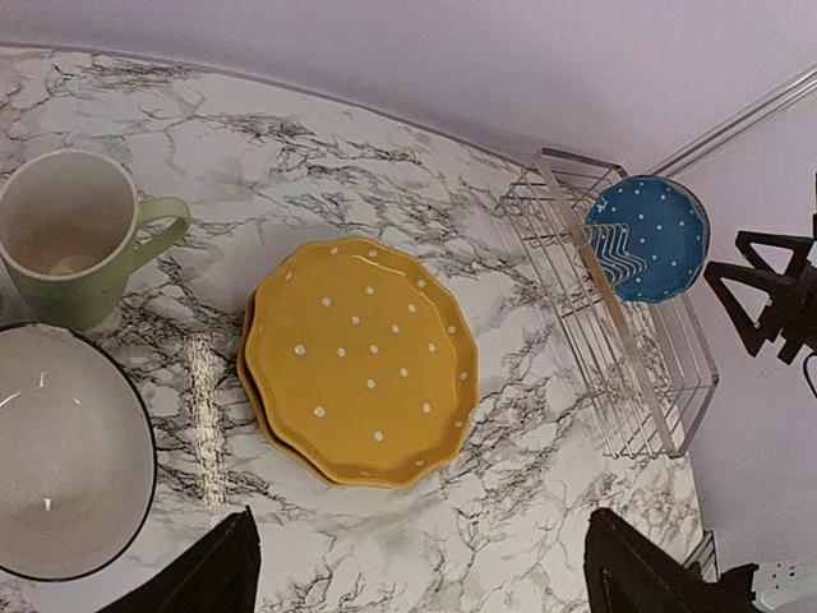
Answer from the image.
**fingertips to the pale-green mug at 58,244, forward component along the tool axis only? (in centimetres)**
roughly 14.9cm

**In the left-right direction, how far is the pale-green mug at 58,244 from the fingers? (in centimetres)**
left 23.7cm

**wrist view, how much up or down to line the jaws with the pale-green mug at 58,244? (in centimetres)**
up 4.1cm

